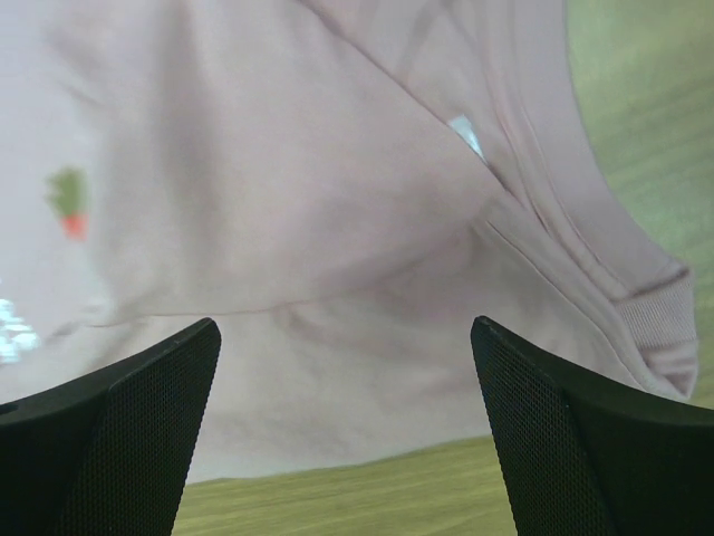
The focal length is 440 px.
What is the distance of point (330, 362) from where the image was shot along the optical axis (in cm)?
21.6

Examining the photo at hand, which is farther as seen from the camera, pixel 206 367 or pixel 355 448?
pixel 355 448

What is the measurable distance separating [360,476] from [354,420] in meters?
0.034

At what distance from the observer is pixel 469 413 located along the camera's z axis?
8.09 inches

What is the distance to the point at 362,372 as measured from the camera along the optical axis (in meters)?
0.214

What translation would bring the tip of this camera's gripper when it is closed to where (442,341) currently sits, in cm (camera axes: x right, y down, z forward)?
(4.3, 1.2, 5.0)

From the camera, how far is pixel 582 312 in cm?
18.0

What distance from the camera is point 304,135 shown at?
0.189 metres

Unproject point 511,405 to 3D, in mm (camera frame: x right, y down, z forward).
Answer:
(39, 35, 113)

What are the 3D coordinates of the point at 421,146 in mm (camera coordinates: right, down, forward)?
(25, -50, 178)

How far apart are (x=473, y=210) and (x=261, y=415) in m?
0.154

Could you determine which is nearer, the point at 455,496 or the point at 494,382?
the point at 494,382

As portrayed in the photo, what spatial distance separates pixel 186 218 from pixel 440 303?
128mm

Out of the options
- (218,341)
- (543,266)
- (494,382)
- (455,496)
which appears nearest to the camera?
(494,382)

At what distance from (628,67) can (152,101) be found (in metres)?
0.198

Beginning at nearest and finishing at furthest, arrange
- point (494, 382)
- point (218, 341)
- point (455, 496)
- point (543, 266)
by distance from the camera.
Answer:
point (494, 382), point (218, 341), point (543, 266), point (455, 496)

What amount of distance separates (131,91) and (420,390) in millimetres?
196

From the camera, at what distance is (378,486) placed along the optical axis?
23.0 cm

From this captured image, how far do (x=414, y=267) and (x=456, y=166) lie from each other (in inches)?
1.81

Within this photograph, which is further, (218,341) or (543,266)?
(543,266)

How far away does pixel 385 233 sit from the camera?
192mm

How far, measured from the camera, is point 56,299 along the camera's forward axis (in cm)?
24.9

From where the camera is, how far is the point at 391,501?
9.10 inches

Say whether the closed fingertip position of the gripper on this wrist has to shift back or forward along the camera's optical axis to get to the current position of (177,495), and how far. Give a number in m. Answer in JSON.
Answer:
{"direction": "back", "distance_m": 0.032}

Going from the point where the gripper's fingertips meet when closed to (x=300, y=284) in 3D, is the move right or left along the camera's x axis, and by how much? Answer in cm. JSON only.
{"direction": "left", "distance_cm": 2.2}

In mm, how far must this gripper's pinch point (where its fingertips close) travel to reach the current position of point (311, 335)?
69

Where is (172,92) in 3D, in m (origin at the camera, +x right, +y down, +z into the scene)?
(-0.086, -0.081, 0.198)
